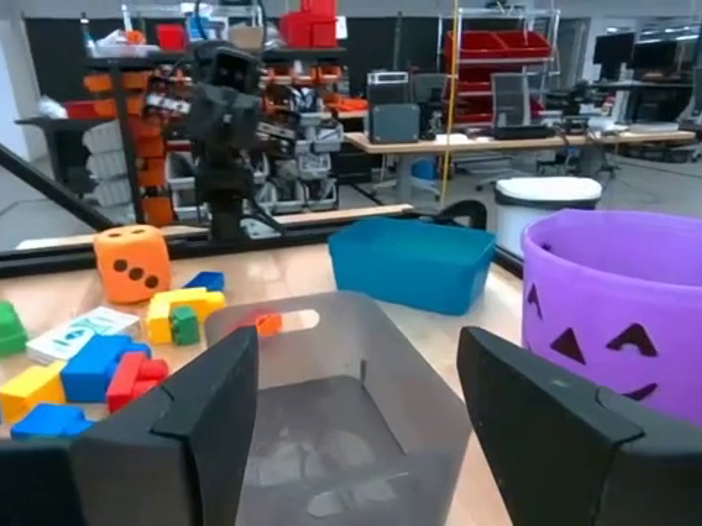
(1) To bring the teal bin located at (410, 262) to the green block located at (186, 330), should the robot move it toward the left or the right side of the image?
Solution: Left
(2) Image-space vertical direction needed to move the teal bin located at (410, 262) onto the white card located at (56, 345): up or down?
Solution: Down
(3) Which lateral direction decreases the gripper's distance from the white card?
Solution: Left
